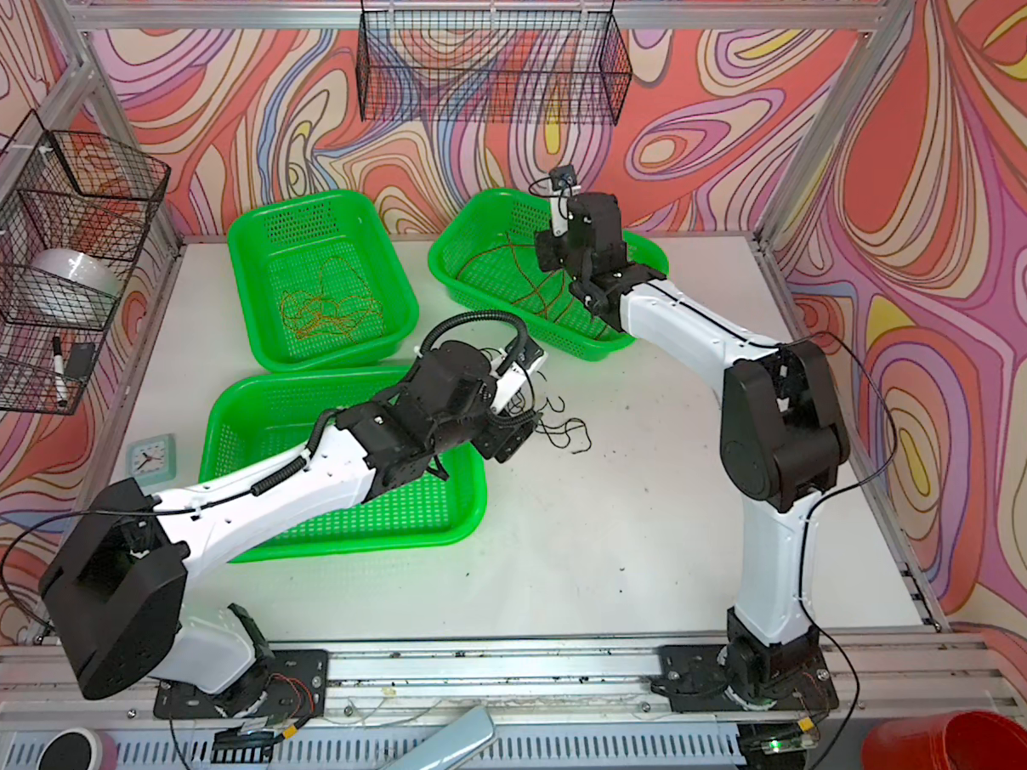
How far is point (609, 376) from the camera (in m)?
1.04
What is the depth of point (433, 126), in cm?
110.7
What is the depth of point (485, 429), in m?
0.71
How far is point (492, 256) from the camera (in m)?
1.21
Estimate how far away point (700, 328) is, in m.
0.62
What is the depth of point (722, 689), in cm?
73.7
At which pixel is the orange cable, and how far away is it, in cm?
(343, 302), 111.7 cm
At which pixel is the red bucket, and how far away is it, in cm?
(944, 744), 58.7 cm
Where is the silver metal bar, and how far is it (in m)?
(455, 743), 0.663 m
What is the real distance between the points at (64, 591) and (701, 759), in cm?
69.8
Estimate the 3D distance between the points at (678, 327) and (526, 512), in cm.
39.1
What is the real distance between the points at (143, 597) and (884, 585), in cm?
93.8
